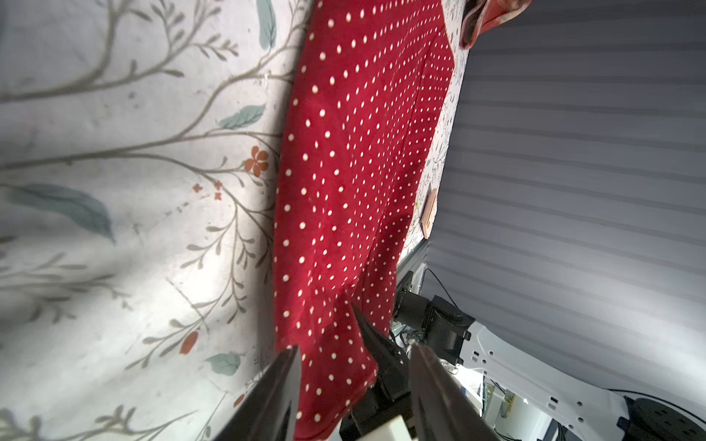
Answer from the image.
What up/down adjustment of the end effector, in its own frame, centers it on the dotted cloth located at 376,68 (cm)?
up by 10 centimeters

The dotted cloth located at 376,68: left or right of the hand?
right

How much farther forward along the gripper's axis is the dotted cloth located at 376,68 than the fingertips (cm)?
16 centimeters

